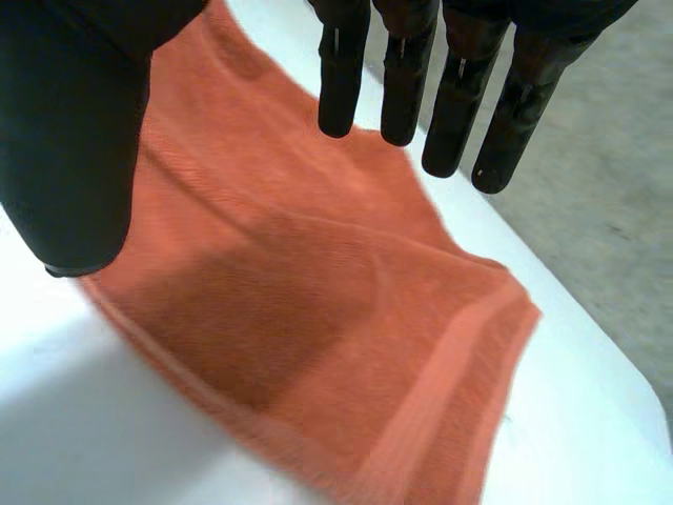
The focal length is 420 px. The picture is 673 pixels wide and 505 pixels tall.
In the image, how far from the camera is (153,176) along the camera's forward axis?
10.59 inches

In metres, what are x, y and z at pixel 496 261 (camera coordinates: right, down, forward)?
(0.206, 0.015, 0.520)

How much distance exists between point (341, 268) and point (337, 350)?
0.244ft

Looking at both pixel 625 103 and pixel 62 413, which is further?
pixel 625 103

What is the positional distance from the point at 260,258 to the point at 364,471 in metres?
0.14

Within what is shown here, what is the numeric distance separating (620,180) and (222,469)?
625mm

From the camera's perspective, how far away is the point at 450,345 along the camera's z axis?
13.68 inches

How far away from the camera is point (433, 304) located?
370mm

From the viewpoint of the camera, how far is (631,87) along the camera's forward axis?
537 millimetres

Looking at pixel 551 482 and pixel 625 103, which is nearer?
pixel 551 482

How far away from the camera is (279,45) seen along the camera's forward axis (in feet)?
1.74

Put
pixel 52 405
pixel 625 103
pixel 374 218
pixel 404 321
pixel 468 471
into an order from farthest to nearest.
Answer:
1. pixel 625 103
2. pixel 374 218
3. pixel 404 321
4. pixel 468 471
5. pixel 52 405

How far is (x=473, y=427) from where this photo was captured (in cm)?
30.4

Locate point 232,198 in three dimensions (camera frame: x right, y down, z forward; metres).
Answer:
(-0.072, -0.036, 0.298)

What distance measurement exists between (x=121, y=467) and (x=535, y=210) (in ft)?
2.10

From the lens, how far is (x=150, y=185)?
0.26 metres

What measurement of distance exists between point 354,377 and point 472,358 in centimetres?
14.1

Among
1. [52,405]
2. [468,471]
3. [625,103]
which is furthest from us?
[625,103]

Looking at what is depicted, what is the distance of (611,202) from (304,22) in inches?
21.14

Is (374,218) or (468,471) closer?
(468,471)

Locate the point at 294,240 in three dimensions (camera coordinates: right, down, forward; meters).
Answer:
(-0.029, -0.007, 0.314)

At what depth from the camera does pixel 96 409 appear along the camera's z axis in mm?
170

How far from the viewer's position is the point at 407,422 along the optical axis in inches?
10.55
